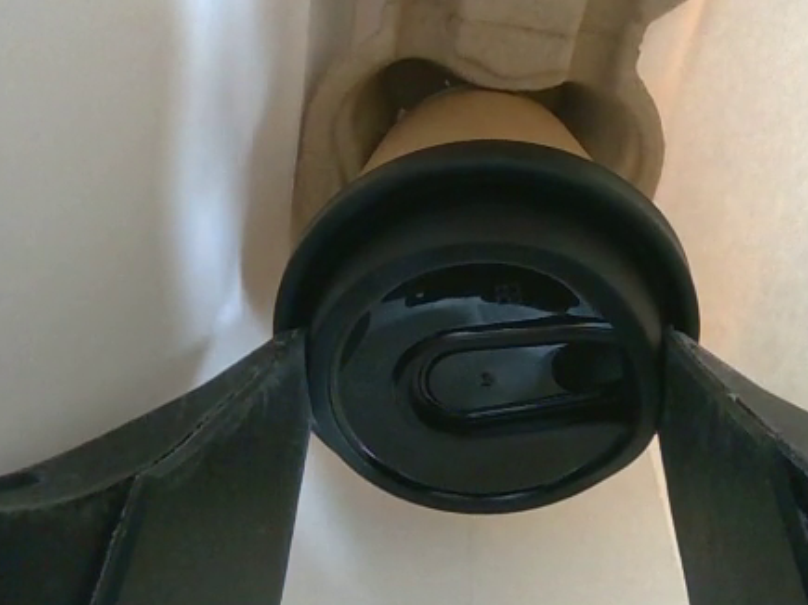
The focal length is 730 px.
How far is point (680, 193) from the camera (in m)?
0.20
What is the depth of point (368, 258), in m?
0.13
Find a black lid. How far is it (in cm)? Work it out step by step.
Position in the image: (485, 290)
Opposite edges: (311, 396), (680, 249)
Apparent size = √((680 - 311)² + (396 - 249)²) = 397 px
Actual size ≈ 7.5 cm
Depth = focal length · actual size / apparent size = 730 · 7.5 / 397 = 13.8 cm
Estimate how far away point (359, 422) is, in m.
0.14
